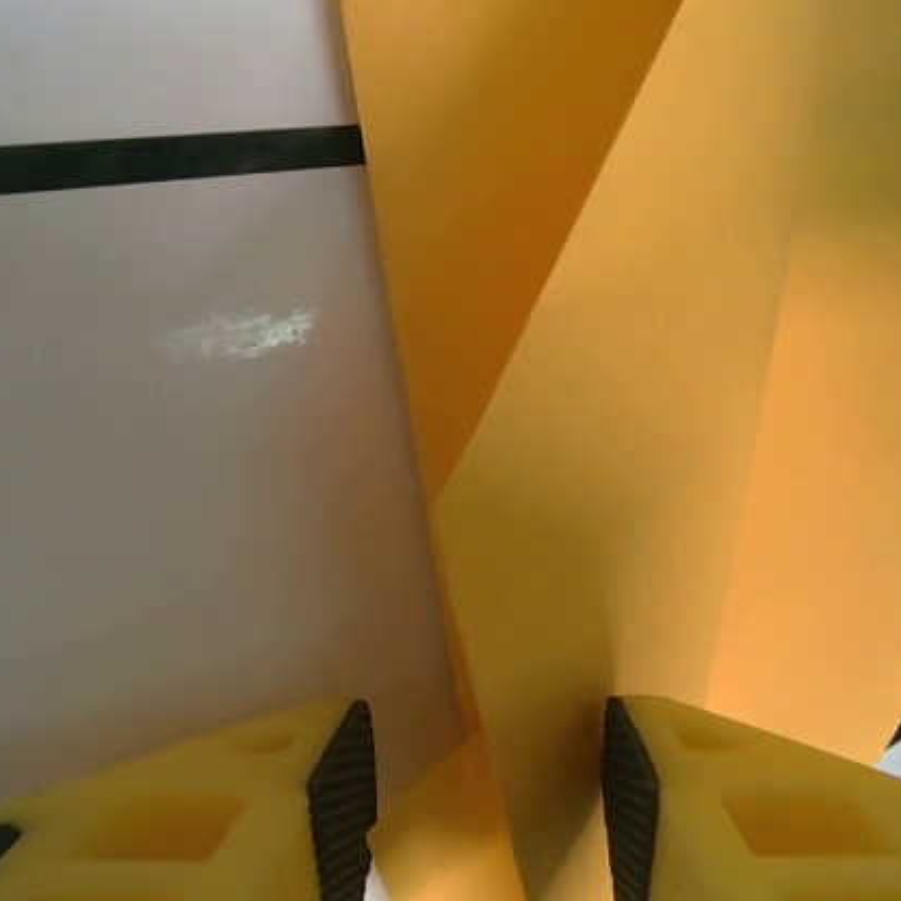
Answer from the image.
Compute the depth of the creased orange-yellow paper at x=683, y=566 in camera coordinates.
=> 10.3 centimeters
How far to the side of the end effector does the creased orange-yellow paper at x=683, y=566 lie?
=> 2.3 centimeters to the right
